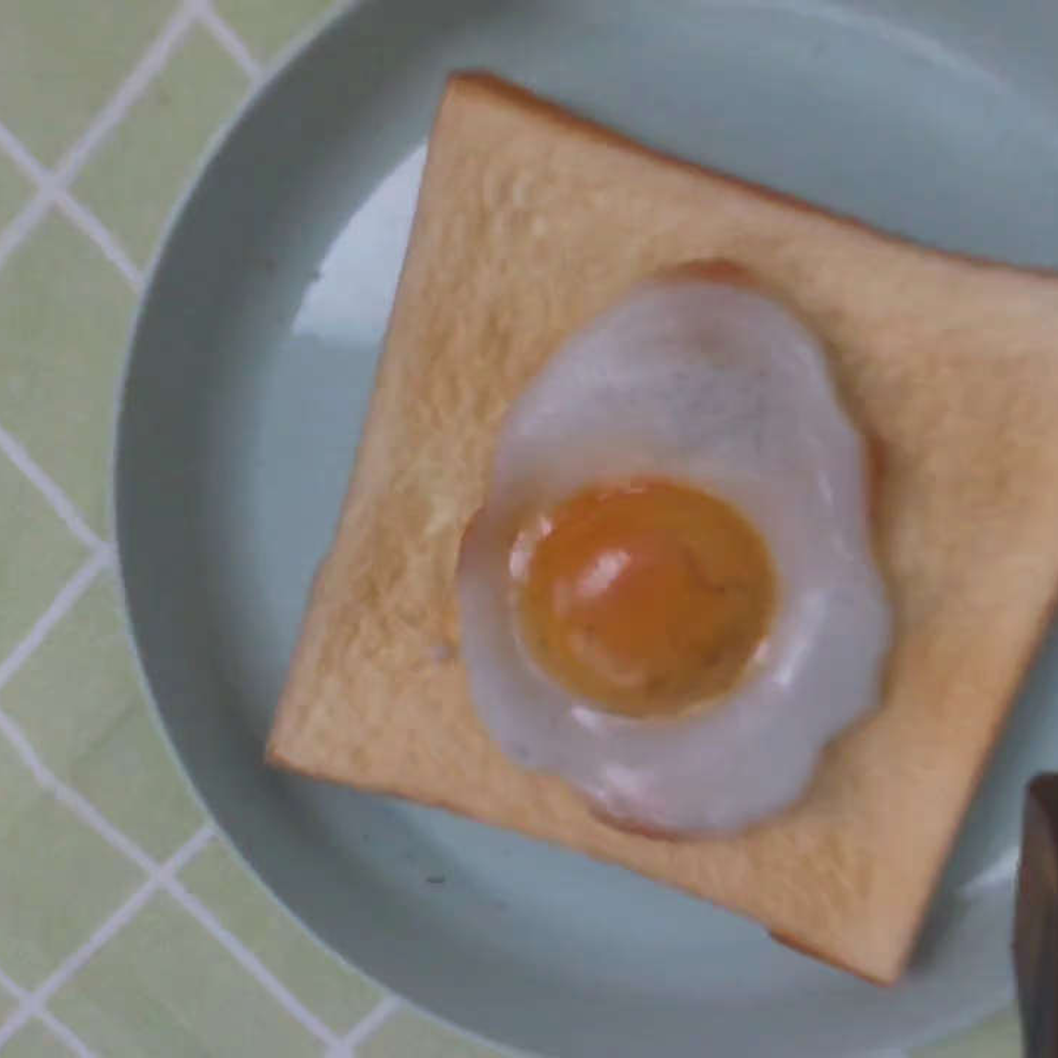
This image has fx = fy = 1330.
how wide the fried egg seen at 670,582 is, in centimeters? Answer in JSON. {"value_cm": 6.1}
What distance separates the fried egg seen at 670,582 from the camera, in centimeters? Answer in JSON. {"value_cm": 18.9}
